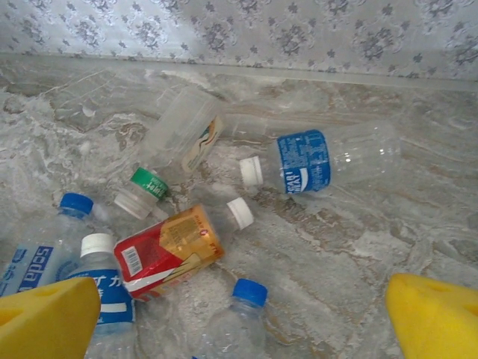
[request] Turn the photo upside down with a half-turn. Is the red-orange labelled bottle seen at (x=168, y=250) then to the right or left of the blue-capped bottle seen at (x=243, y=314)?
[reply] right
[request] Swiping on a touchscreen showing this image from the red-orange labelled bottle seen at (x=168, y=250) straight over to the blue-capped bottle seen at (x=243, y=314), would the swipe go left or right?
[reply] right
